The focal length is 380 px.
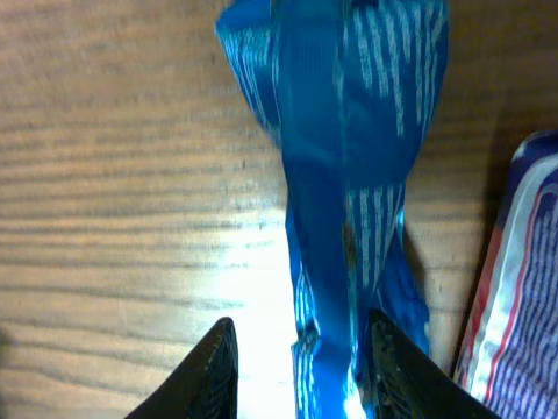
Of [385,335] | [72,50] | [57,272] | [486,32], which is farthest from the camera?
[57,272]

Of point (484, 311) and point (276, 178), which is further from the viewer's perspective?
point (276, 178)

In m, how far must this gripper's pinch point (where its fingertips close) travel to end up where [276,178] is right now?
0.06

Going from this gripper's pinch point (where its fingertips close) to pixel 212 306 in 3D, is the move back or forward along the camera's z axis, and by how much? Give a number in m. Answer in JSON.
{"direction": "forward", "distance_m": 0.053}

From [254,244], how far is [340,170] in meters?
0.06

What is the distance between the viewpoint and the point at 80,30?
0.12m

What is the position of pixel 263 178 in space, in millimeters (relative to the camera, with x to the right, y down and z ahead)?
(-5, -10, 128)

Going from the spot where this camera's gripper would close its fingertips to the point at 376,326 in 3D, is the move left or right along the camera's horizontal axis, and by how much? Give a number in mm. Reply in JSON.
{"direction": "right", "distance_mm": 19}

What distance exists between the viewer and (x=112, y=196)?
0.460 feet

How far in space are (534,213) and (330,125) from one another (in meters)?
0.05

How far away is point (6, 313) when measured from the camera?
6.58 inches

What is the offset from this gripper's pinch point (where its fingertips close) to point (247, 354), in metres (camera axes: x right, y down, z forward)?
(-0.015, 0.024, 0.057)

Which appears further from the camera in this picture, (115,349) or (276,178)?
(115,349)

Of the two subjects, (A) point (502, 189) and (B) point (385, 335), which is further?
(A) point (502, 189)

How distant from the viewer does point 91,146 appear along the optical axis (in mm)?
136

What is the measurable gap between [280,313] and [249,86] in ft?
0.28

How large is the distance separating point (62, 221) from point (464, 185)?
146mm

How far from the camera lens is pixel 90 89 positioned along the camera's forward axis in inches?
5.09

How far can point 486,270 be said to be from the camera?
0.11 metres

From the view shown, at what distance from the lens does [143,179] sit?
0.447 ft

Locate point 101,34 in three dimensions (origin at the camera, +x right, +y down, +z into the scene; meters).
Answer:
(-0.057, -0.057, 0.123)

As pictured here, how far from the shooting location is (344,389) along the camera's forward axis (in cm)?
10.2

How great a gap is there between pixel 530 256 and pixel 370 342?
0.04 meters

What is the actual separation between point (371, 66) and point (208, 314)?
0.363ft

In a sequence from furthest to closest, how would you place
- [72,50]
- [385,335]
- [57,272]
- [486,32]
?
[57,272] → [72,50] → [486,32] → [385,335]

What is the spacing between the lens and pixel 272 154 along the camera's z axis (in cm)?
12.5

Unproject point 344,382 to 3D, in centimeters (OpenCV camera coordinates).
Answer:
(1.8, 4.7, 10.2)
